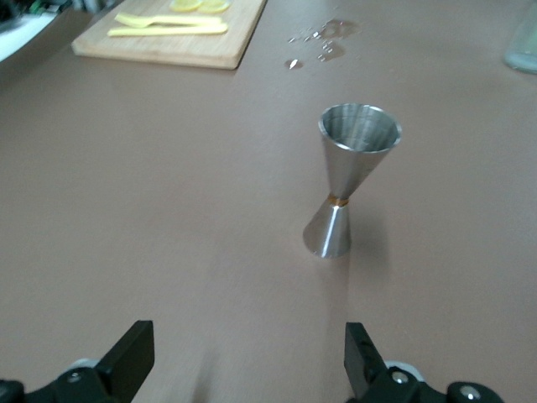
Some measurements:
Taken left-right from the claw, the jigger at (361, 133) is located 7.0 centimeters to the right.
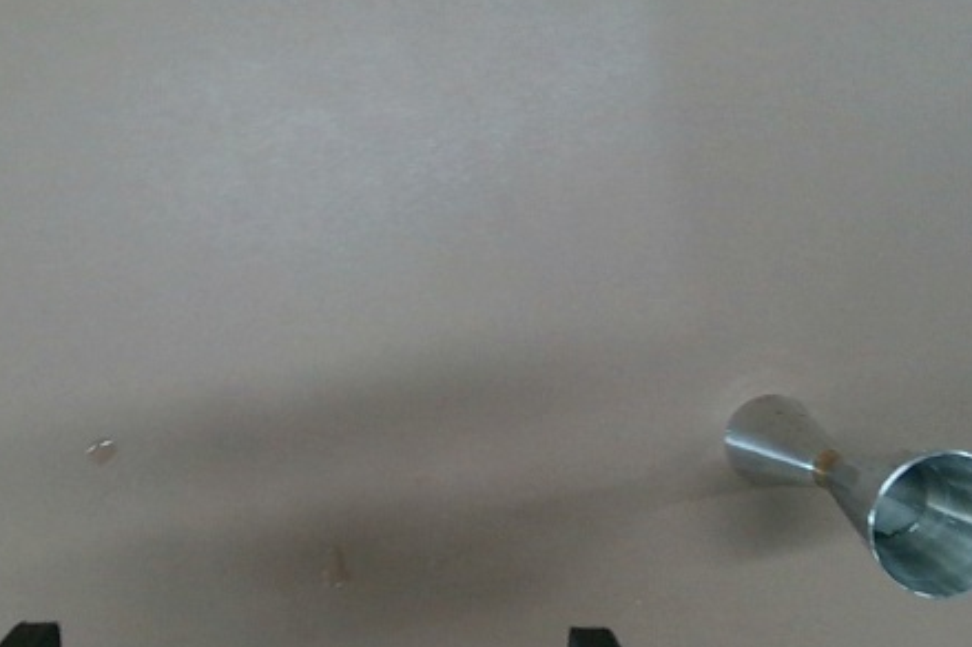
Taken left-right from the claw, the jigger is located 20.8 centimeters to the right.
